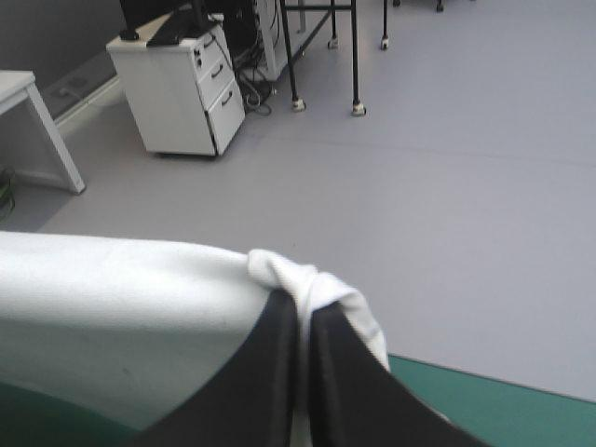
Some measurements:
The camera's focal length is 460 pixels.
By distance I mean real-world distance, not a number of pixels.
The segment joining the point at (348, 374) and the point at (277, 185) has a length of 208 cm.
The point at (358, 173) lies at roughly 216 cm from the camera.
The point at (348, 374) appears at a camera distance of 8 cm.
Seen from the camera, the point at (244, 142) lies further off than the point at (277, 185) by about 35 cm.
